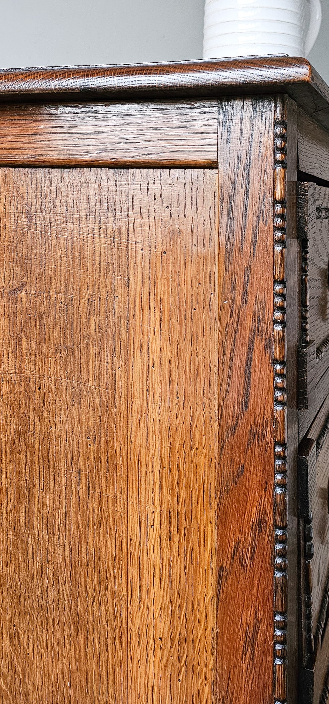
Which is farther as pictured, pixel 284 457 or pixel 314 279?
pixel 314 279

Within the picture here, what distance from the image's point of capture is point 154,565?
2.17 ft

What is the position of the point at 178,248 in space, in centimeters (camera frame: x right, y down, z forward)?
(1, -8, 63)

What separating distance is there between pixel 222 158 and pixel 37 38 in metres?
1.10

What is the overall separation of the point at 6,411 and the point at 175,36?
139 centimetres

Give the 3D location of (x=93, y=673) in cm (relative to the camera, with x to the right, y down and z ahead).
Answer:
(-6, 27, 69)

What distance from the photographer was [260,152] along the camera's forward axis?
1.94 ft

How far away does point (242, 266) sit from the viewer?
604mm

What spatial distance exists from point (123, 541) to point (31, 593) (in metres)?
0.10

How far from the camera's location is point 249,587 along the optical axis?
62cm

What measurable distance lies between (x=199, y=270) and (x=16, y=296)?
0.54ft

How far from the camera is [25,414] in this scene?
70 cm

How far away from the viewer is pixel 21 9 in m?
1.51

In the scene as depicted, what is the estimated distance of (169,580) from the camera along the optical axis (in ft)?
2.16

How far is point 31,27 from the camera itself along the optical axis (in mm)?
1535

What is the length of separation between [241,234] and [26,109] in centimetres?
22

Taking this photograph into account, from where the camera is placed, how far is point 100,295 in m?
0.66

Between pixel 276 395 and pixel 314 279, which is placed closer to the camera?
pixel 276 395

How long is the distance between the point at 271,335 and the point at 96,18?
1.28 m

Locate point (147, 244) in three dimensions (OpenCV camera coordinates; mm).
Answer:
(-13, -87, 641)
